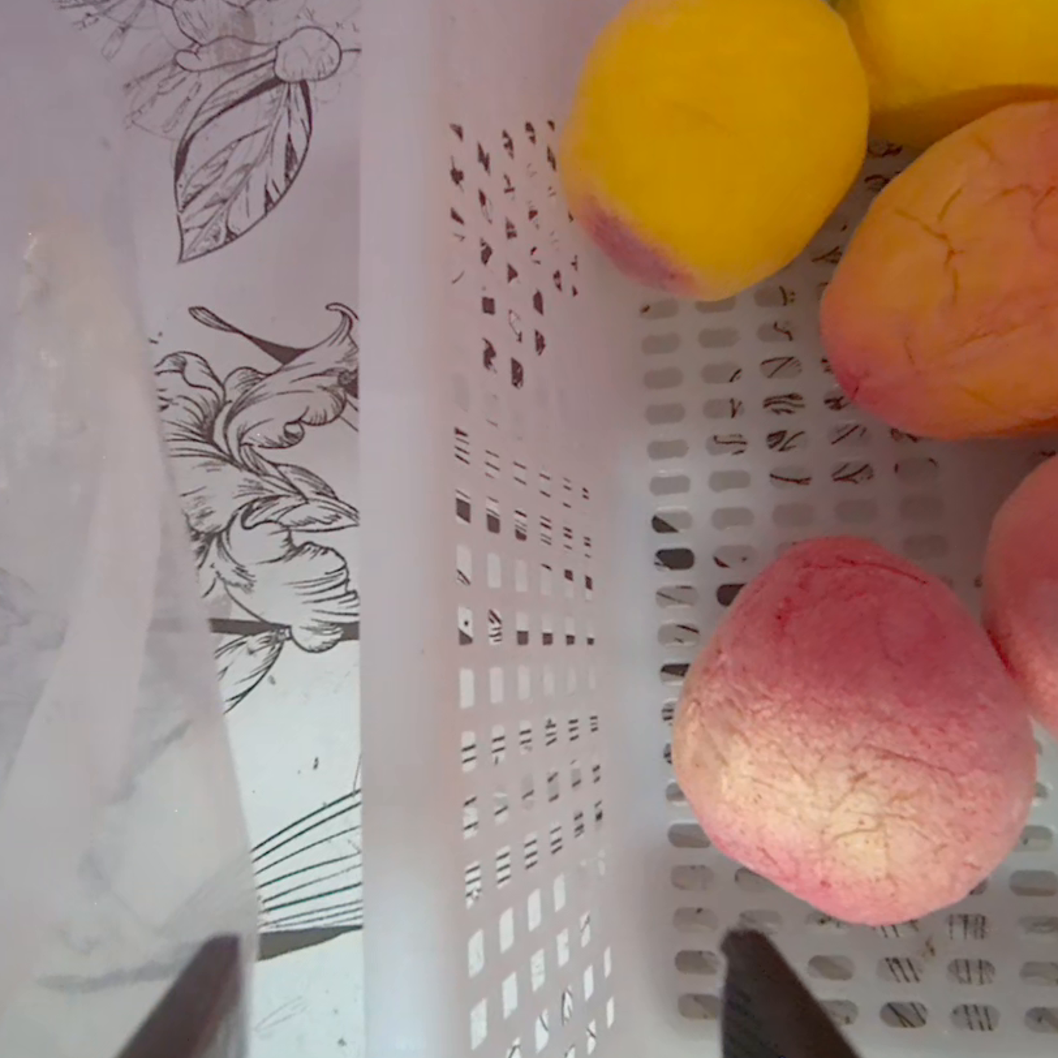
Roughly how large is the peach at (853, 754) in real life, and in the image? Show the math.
Physical size: about 6.4 cm
Edge pixels: (771, 878), (957, 600)
Size in the image = sqrt((957 - 771)^2 + (878 - 600)^2) = 334 px
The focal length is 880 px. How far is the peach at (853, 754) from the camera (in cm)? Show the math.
Depth = focal length * physical size / size in the image = 880 * 6.4 / 334 = 16.9 cm
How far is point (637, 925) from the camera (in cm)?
22.2
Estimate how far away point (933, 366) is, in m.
0.189
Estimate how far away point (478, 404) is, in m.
0.169
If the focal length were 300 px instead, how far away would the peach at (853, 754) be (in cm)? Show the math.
Depth = focal length * physical size / size in the image = 300 * 6.4 / 334 = 5.7 cm
